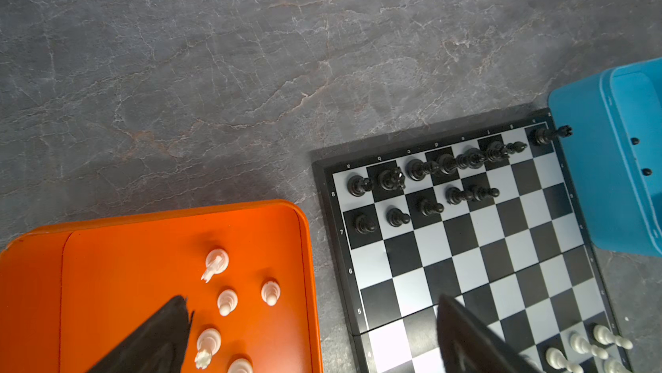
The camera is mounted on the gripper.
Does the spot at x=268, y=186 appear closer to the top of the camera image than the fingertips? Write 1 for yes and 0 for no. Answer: 1
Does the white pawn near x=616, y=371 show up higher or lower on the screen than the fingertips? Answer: lower
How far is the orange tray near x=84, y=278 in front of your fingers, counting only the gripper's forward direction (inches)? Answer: 3.3 inches
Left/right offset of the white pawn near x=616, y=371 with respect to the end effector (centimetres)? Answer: right by 29.6 centimetres
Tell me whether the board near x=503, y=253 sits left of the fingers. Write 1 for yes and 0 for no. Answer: 0
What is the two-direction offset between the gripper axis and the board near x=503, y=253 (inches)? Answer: right by 7.4 inches / down by 4.3 inches
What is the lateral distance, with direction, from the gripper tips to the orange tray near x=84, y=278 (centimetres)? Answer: left by 17.3 centimetres
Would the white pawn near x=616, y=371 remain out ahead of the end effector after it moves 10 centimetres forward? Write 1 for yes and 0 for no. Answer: 0
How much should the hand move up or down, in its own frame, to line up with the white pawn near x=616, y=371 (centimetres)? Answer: down by 20.2 centimetres
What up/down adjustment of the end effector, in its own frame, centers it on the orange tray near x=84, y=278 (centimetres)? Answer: down by 8.1 centimetres
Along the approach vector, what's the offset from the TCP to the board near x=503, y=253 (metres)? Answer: 0.130 metres
